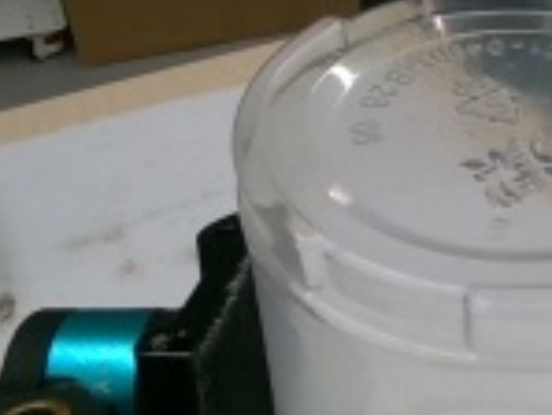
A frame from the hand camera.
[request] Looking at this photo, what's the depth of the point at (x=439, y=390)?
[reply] 2.6 inches.
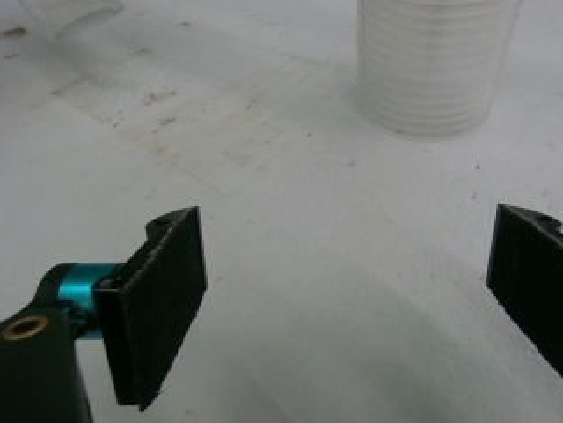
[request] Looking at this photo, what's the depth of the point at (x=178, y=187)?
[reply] 7.1 inches.
